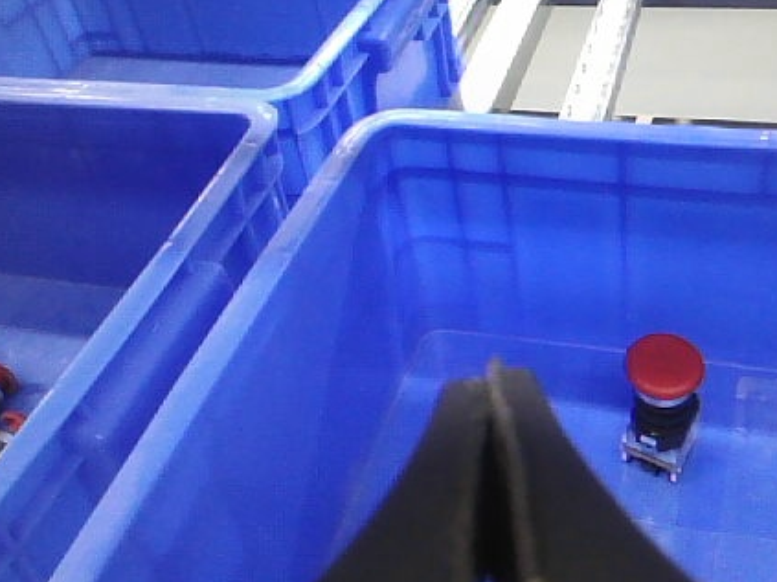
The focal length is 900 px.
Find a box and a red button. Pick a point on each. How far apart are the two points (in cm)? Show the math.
Box: at (76, 235), depth ≈ 61.8 cm
Red button: at (664, 362), depth ≈ 44.6 cm
Gap in the image plane ≈ 36.7 cm
Depth gap = 61.8 - 44.6 = 17.2 cm
Total distance = √(gap in the image plane² + depth gap²) = √(36.7² + 17.2²) = 40.5 cm
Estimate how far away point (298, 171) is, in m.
0.539
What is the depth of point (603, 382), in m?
0.532
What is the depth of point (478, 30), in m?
0.984
